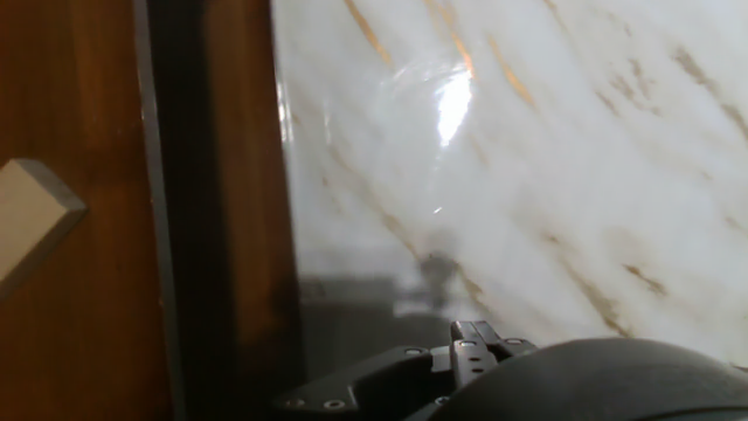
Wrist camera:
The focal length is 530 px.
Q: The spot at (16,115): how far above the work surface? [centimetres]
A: It's 27.1 centimeters up.
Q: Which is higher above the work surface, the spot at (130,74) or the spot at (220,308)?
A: The spot at (130,74) is higher.
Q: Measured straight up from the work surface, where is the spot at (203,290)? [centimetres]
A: Its height is 1.7 centimeters.
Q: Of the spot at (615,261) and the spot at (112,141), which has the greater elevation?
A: The spot at (112,141) is higher.
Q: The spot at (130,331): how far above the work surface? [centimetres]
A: Its height is 27.1 centimeters.
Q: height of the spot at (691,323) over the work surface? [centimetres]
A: Its height is 0.0 centimeters.
